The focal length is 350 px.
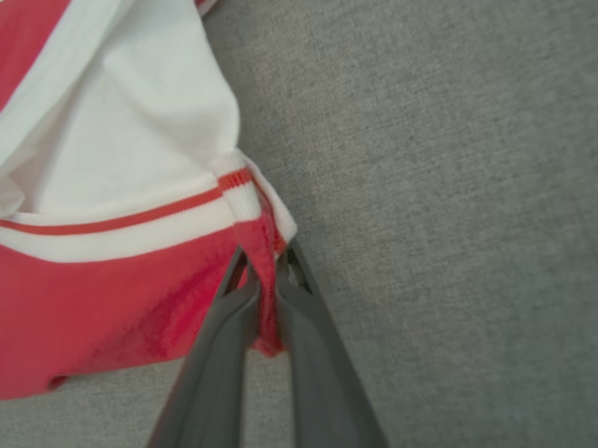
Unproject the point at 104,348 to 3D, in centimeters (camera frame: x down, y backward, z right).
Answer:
(4.3, -11.3, -6.7)

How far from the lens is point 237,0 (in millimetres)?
121

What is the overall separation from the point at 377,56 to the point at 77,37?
92 millimetres

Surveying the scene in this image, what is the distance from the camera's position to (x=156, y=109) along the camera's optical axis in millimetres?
101

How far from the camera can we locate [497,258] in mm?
88

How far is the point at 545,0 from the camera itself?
88 millimetres

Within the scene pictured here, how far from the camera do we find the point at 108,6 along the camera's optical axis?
0.09 metres

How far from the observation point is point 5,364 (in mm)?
129

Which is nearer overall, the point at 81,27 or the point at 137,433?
the point at 81,27

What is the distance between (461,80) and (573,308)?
6.0cm

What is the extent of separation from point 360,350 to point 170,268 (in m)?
0.06

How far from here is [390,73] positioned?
0.10 metres

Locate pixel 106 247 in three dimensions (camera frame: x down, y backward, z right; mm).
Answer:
(8, -115, -68)

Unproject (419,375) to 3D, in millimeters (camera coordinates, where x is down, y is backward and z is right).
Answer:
(38, -92, 30)

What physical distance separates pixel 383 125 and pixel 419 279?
0.04 meters

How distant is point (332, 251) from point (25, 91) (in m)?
0.12

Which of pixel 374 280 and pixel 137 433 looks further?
pixel 137 433

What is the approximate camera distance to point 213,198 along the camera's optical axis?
0.347 ft

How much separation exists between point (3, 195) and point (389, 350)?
14.1 cm

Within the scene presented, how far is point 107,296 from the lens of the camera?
0.12 metres
